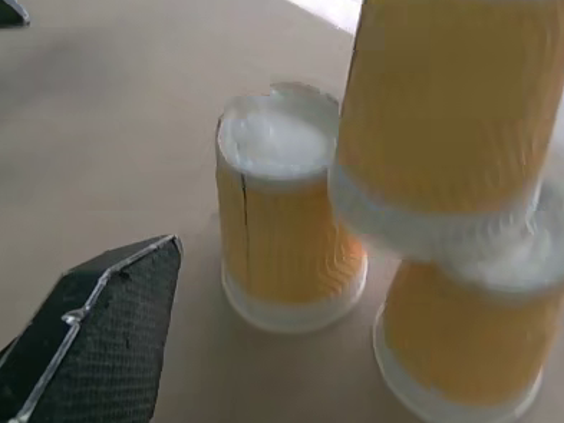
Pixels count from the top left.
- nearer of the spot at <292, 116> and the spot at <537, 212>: spot at <537, 212>
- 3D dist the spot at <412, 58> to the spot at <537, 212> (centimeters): 7.8
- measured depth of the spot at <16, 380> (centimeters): 6.4
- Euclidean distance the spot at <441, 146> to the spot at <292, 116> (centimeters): 7.8
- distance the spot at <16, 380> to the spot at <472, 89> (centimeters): 10.8
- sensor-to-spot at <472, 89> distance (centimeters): 12.9
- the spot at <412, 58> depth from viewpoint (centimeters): 13.0
